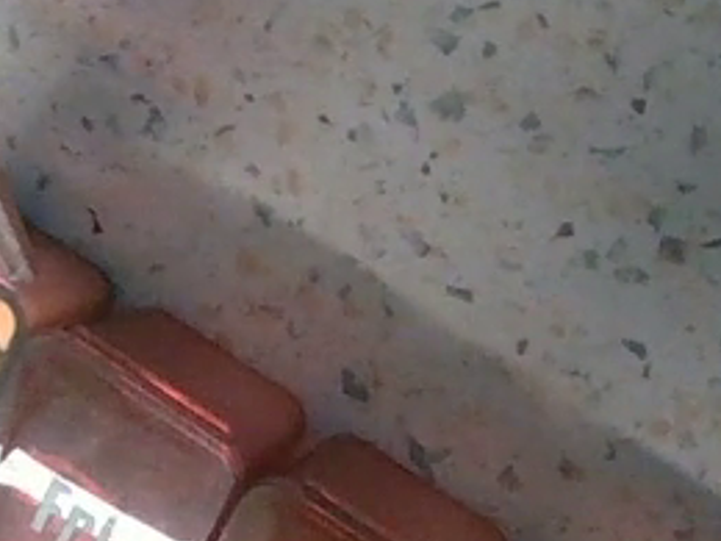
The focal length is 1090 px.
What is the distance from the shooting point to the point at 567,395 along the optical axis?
122 millimetres

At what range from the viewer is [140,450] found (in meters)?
0.117

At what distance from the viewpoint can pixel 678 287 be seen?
0.116 metres

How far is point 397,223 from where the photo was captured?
4.93 inches

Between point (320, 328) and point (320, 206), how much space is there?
1.5cm

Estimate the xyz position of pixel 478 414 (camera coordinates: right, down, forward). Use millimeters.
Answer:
(14, 17, 126)

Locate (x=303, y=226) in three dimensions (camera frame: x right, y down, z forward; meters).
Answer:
(-0.006, -0.005, 0.129)

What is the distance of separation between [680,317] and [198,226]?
5.8 centimetres

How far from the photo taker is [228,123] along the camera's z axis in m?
0.130

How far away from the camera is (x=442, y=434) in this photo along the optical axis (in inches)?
5.02

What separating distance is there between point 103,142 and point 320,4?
33mm

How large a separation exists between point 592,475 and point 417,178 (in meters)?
0.039

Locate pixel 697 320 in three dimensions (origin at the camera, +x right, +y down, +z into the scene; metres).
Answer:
(0.037, 0.005, 0.116)

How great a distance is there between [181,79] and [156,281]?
25 millimetres

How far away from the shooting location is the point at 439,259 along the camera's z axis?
4.89 inches

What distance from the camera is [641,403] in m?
0.119

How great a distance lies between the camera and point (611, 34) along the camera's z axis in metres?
0.114
